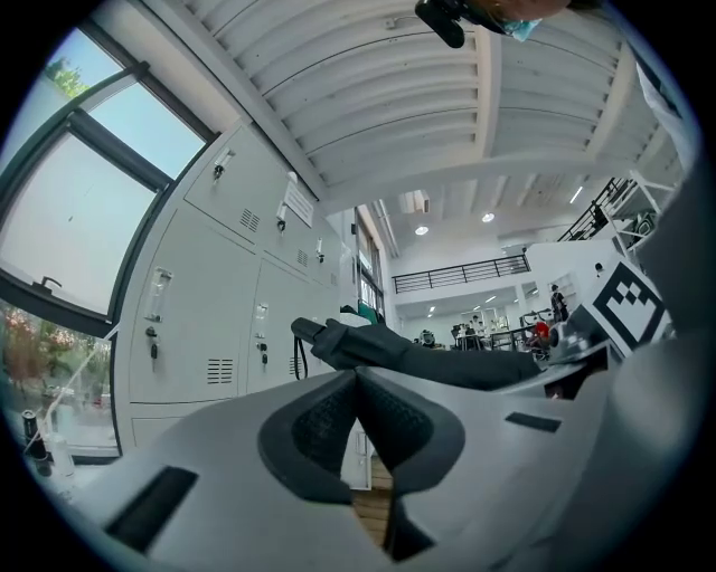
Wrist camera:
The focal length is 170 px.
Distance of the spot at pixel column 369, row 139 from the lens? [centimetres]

I'd say 136.0 cm.

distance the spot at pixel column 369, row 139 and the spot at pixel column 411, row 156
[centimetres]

Close to 49.3 cm.

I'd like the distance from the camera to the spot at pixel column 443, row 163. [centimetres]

138.5 cm, roughly.

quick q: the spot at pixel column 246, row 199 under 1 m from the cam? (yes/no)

yes

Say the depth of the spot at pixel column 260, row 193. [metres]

That's 0.515 m.

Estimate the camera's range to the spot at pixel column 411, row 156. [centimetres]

Roughly 152.9 cm from the viewpoint.

